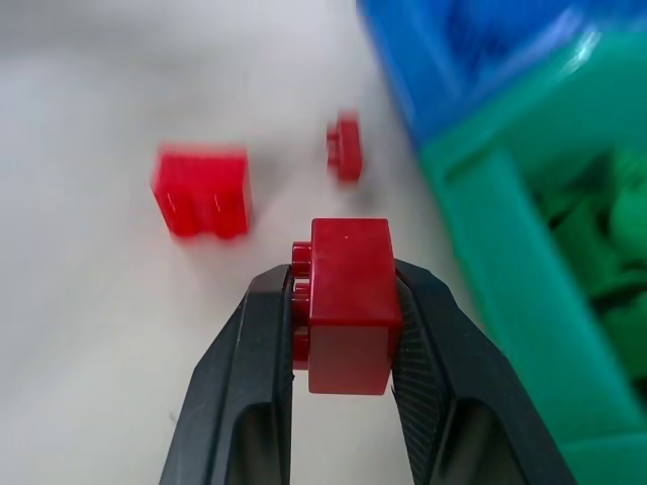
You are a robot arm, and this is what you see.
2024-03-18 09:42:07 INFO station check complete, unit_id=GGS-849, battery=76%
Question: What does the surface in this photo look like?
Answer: It is a plain, whitish surface.

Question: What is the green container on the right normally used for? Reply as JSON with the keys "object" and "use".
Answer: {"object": "green container", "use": "storing or sorting small items"}

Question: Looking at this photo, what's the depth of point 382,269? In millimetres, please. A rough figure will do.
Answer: 84 mm

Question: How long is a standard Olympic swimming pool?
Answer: A standard Olympic swimming pool is 50 metres long.

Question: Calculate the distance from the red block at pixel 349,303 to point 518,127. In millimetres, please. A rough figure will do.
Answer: 99 mm

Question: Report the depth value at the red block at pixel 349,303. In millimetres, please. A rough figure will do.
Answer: 78 mm

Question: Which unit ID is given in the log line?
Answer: The unit ID in the log line is GGS-849.

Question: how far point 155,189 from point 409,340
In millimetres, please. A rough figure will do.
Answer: 109 mm

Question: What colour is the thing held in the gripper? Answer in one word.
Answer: Red

